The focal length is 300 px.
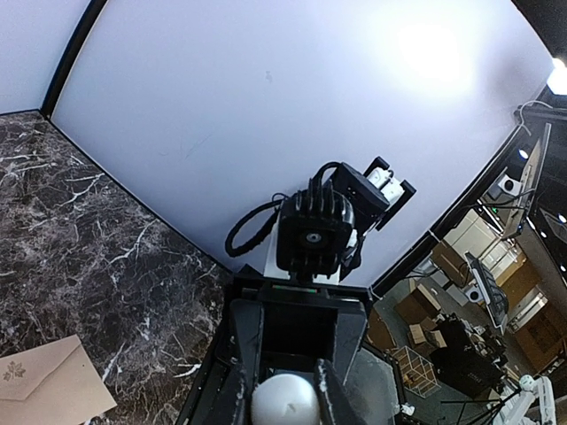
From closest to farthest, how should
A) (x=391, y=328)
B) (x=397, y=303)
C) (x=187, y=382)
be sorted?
(x=187, y=382) < (x=391, y=328) < (x=397, y=303)

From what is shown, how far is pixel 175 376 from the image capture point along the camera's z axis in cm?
38.8

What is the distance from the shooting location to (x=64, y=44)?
1.893 ft

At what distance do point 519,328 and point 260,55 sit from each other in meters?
5.855

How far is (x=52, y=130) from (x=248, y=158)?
1.678ft

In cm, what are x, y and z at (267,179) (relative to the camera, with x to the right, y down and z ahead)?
(-2.0, -7.6, 67.0)

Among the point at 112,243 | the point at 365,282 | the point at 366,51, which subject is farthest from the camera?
the point at 365,282

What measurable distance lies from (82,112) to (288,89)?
55.2 centimetres

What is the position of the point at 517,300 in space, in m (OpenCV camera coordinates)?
(4.247, 1.524, 4.016)

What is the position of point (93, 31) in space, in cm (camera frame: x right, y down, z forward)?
(-48.0, -47.9, 59.9)

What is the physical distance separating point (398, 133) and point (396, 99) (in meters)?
0.072

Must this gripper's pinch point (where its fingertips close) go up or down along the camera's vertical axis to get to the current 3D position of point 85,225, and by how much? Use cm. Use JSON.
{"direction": "up", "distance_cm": 3.3}

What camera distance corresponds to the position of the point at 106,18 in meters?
0.584

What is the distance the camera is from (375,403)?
60.5 cm

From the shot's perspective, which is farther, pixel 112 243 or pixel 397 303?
pixel 397 303

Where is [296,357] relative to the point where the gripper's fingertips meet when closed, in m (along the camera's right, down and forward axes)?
(0.012, 0.049, 0.110)

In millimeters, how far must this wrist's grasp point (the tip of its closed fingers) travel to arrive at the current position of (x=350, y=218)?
82

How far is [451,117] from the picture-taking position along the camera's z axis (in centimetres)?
56.3

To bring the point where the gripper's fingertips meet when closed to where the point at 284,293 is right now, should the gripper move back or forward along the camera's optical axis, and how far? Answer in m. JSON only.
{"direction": "forward", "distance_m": 0.101}

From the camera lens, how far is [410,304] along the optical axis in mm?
3241

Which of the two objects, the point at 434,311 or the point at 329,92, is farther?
the point at 434,311

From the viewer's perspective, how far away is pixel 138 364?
363mm

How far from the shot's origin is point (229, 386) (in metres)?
0.075

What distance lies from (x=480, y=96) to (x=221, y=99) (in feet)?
1.904

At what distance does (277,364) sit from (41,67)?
851mm

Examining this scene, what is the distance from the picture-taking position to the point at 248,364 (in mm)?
147

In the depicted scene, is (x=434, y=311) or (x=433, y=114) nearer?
(x=433, y=114)
